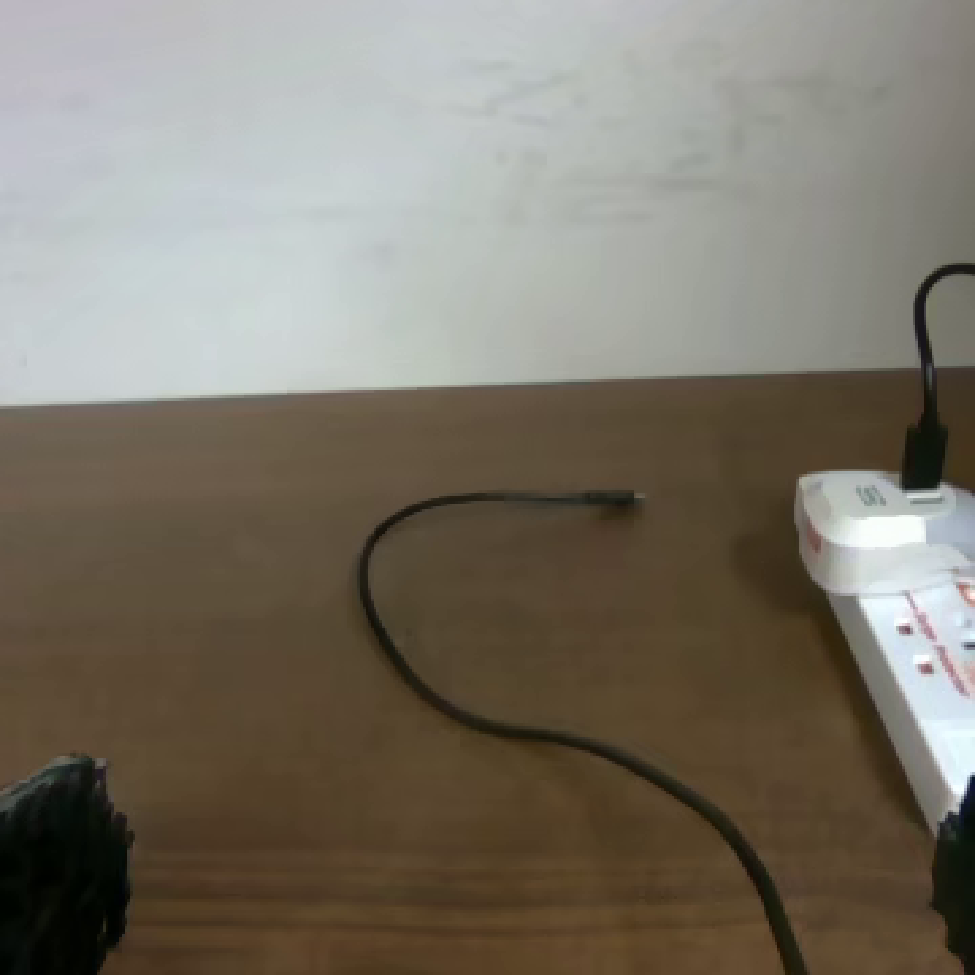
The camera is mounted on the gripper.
Input: How much approach distance remains between the fingertips and the white plug block located at (954, 662) (centimeters)? Tell me briefly.
Output: Something like 19.6 centimetres.
Input: Quick one: lateral offset from the jaws to the white plug block located at (954, 662) (centimeters)? Tell me briefly.
Output: About 15.2 centimetres right.
